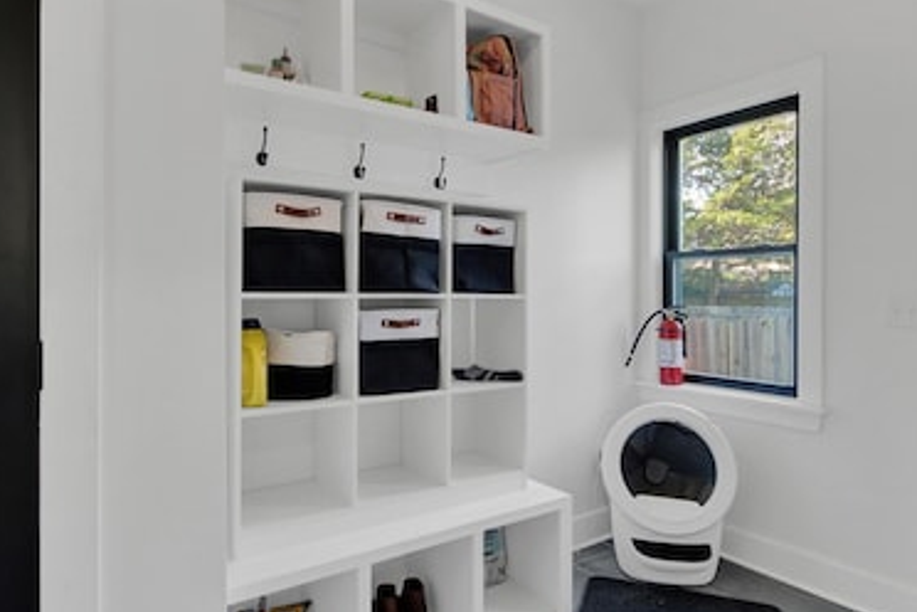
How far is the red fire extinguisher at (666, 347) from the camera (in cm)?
296.5
